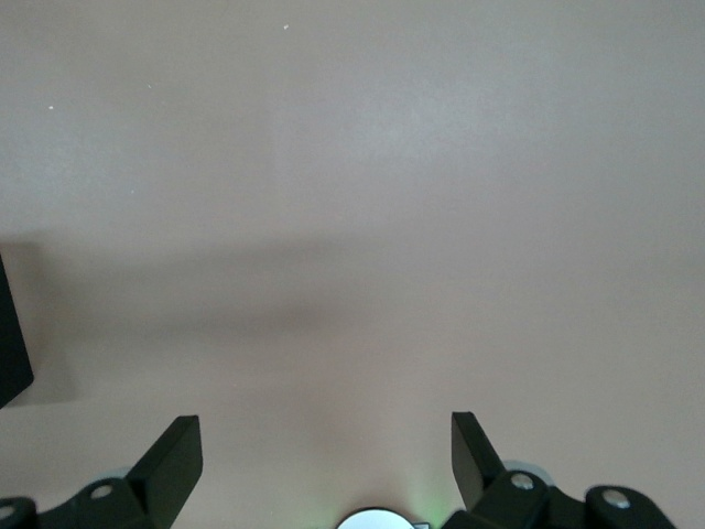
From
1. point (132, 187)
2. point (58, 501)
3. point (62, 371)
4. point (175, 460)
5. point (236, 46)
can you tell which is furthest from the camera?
point (58, 501)

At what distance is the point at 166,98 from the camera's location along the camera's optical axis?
22.58 inches

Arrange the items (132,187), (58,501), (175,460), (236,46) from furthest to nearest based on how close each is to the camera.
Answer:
1. (58,501)
2. (132,187)
3. (236,46)
4. (175,460)

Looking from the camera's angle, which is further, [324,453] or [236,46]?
[324,453]

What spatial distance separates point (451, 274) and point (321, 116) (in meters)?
0.29

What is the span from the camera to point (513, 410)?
66.8 centimetres

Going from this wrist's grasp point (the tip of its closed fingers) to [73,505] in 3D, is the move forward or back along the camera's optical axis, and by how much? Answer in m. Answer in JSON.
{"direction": "back", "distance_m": 0.063}

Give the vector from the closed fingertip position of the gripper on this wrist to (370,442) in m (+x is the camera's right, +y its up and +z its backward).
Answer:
(0.035, -0.223, -0.519)

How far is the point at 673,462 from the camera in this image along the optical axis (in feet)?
2.25

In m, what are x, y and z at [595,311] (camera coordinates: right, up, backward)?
(0.358, -0.067, -0.632)

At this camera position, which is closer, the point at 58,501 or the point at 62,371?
the point at 62,371

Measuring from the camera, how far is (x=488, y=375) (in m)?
0.66

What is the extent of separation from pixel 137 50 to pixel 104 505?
2.034ft

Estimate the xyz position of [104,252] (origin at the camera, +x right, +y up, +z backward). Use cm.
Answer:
(-36.8, 1.9, -62.0)

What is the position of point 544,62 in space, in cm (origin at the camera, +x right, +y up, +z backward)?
(25.1, 27.0, -56.0)

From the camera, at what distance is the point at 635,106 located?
1.869ft

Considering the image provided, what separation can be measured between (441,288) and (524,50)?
0.34m

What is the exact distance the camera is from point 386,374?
65.7cm

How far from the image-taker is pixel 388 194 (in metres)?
0.60

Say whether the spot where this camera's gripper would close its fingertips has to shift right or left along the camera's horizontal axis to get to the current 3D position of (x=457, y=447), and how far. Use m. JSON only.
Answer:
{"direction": "right", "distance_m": 0.046}

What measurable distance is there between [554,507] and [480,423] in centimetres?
62.4

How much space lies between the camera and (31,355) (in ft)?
2.15

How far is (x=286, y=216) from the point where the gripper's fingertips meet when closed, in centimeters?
47.0

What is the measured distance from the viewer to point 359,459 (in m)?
0.69

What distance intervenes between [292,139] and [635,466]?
74.5 cm

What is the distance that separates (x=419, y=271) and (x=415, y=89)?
0.821 ft

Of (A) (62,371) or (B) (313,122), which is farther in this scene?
(A) (62,371)
